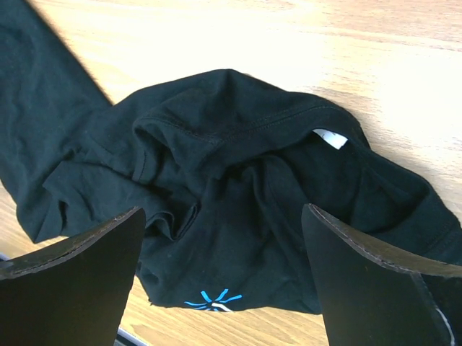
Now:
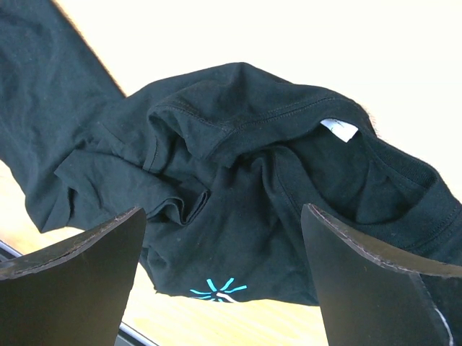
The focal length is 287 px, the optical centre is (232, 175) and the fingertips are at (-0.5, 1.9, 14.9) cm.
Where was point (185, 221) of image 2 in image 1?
[176, 236]
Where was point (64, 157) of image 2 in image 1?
[53, 168]
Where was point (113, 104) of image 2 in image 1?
[100, 113]
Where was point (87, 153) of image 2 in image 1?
[75, 164]
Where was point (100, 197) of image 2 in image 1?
[91, 208]
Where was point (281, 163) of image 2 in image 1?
[272, 173]
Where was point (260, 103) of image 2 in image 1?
[248, 111]
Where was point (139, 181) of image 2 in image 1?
[128, 193]
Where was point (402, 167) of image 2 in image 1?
[394, 178]
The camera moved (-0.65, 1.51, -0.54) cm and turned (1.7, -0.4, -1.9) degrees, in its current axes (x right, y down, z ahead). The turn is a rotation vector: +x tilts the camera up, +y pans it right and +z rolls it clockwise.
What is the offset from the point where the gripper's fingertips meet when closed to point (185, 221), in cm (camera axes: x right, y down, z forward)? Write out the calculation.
In image 1: (176, 236)
Lens distortion: small
With the camera's turn undone = (176, 236) rotated by (-1.7, 0.4, 1.9) degrees = (176, 243)
Parallax in y = 243 - 221 = 22 px
Pixels from centre = 243 - 175 = 68 px
Depth = (focal length * move down - pixels from centre * move ahead) / parallax = (287 * 1.51 - 68 * (-0.54)) / 22 = (433.37 - (-36.72)) / 22 = 470.09 / 22 = 21.4 cm
Right of the camera = (x - centre x) * depth / focal length = (185 - 232) * 21.4 / 287 = -3.5 cm
Down from the camera = (y - centre y) * depth / focal length = (221 - 175) * 21.4 / 287 = 3.4 cm
From the fingertips = (right, down, depth) - fingertips = (-3.5, 3.4, 21.4) - (-0.5, 1.9, 14.9) = (-3.0, 1.5, 6.5) cm
Between the fingers? no
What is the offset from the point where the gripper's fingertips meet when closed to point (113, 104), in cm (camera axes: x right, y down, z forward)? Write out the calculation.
In image 1: (100, 113)
Lens distortion: small
With the camera's turn undone = (100, 113) rotated by (-1.7, 0.4, 1.9) degrees = (105, 118)
Parallax in y = 118 - 104 = 14 px
Pixels from centre = 118 - 175 = -57 px
Depth = (focal length * move down - pixels from centre * move ahead) / parallax = (287 * 1.51 - (-57) * (-0.54)) / 14 = (433.37 - 30.78) / 14 = 402.59 / 14 = 28.8 cm
Right of the camera = (x - centre x) * depth / focal length = (113 - 232) * 28.8 / 287 = -11.9 cm
Down from the camera = (y - centre y) * depth / focal length = (104 - 175) * 28.8 / 287 = -7.1 cm
From the fingertips = (right, down, depth) - fingertips = (-11.9, -7.1, 28.8) - (-0.5, 1.9, 14.9) = (-11.4, -9.0, 13.9) cm
Between the fingers? no
